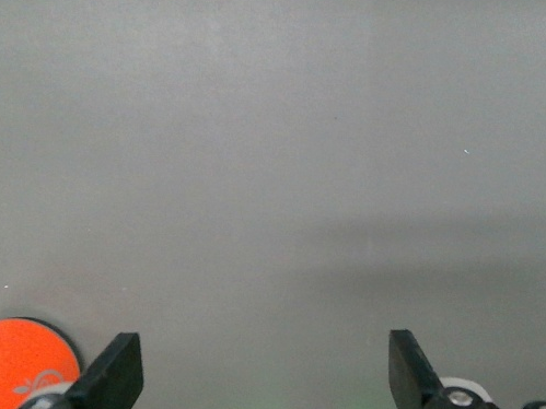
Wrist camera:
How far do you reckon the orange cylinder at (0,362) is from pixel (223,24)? approximately 55.3 centimeters
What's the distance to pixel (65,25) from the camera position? approximately 59.0 centimeters
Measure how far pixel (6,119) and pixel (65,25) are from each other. approximately 16.3 centimeters
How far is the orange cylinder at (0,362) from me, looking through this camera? approximately 59.7 centimeters
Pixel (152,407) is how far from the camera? approximately 72.3 centimeters
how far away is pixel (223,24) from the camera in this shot approximately 57.4 centimeters
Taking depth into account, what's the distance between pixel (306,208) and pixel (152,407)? approximately 43.1 centimeters
